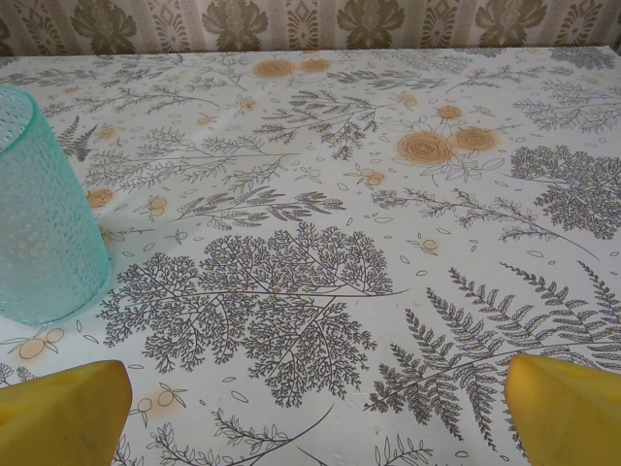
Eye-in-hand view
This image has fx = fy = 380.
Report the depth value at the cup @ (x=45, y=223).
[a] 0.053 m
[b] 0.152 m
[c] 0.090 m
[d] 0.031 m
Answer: [b]
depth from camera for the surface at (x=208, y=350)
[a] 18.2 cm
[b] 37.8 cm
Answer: [a]
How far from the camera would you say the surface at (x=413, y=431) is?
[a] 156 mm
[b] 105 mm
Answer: [a]
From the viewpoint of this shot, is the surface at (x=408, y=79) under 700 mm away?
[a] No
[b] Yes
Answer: [b]
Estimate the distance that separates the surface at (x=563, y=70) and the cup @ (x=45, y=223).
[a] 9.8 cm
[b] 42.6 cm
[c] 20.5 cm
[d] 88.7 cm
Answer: [b]
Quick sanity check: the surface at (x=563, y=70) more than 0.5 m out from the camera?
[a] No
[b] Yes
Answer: [a]
